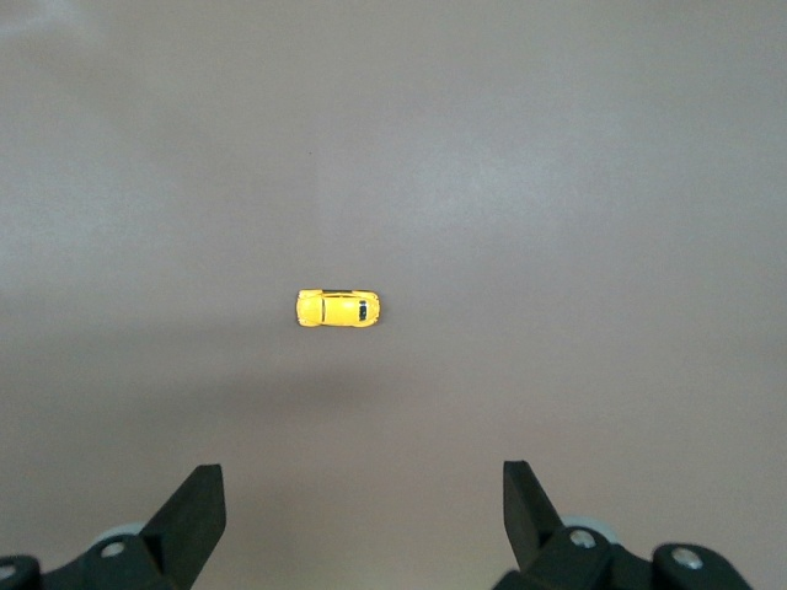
Is the car within 3 cm of the gripper's line of approach? (Y/N)
N
How far is the car beyond where the jaws currently end, along the gripper axis? Give it in centimeters.
42.9 cm
